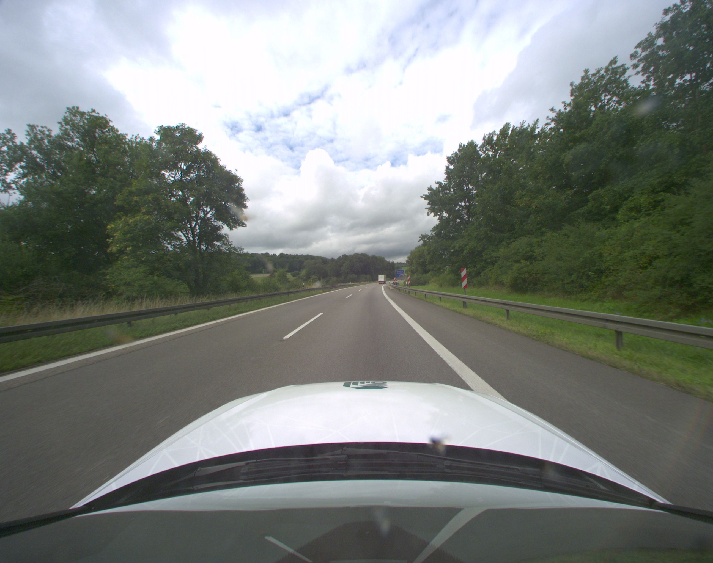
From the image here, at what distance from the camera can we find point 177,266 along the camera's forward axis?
54.5 feet

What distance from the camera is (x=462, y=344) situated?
20.6 feet

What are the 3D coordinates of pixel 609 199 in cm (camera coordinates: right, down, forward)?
(1164, -371, 1252)

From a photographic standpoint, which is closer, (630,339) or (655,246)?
(630,339)

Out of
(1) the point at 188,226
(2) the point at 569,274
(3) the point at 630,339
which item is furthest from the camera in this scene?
(1) the point at 188,226

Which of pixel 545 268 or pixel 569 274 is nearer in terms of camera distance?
pixel 569 274

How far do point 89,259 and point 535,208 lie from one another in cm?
3263

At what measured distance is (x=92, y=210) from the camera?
18.6 metres

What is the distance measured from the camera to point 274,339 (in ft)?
23.3

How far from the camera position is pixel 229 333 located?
319 inches

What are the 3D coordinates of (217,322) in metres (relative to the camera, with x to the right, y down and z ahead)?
(-5.63, 1.63, 10.46)

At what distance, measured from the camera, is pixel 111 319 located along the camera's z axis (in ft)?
24.3

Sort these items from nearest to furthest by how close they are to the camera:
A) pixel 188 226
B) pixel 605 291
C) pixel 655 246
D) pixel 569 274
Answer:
pixel 655 246
pixel 605 291
pixel 569 274
pixel 188 226

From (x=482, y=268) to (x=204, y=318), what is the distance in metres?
23.0

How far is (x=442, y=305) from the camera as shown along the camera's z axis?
15105 mm

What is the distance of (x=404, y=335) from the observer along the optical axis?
7422mm

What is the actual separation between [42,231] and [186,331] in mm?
18141

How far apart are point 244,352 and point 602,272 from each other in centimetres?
1545

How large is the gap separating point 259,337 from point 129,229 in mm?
13611

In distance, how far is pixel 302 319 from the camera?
10664 mm

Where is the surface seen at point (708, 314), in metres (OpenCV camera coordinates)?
(9.79, 0.98, 7.52)

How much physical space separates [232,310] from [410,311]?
8797 mm

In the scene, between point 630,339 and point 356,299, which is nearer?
point 630,339
